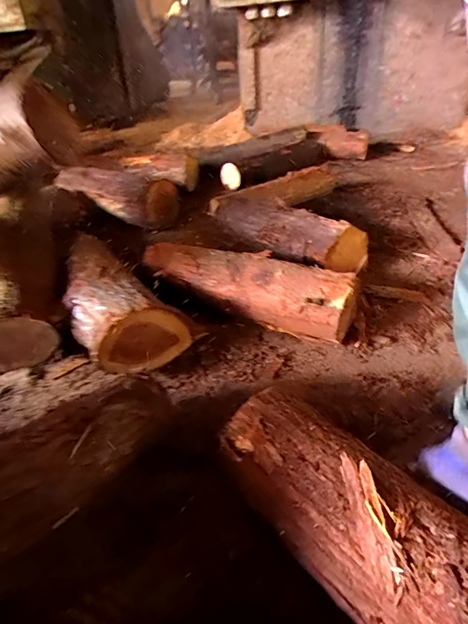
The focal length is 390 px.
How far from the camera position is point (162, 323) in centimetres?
73.3

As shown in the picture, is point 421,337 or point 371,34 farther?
point 371,34

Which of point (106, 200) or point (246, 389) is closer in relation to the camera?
point (246, 389)

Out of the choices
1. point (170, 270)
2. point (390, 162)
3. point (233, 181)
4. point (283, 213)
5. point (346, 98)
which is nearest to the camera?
point (170, 270)

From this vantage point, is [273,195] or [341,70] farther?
[341,70]

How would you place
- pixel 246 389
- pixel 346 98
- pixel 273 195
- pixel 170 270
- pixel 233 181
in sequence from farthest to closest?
1. pixel 346 98
2. pixel 233 181
3. pixel 273 195
4. pixel 170 270
5. pixel 246 389

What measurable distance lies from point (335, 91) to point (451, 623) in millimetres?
2242

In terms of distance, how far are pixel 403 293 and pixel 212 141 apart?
1860 millimetres

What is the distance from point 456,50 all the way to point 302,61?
27.98 inches

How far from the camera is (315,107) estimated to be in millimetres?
2039

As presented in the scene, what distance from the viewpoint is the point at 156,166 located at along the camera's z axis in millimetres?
1565

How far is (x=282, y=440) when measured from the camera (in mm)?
456

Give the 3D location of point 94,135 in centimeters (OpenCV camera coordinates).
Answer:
(-91.7, -116.5, 258.4)

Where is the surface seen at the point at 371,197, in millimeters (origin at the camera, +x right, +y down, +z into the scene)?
(523, -436, 1489)

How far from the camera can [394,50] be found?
1.939 meters

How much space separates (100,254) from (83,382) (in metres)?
0.303

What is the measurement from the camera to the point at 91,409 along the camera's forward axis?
49.5 cm

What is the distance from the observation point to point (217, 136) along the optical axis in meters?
2.427

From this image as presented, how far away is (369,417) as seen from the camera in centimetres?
65.0

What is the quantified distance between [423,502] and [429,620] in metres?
0.097

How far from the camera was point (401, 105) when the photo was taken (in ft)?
6.698

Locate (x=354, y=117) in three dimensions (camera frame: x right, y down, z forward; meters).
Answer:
(0.647, -1.042, 2.104)

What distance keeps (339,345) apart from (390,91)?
1821 millimetres
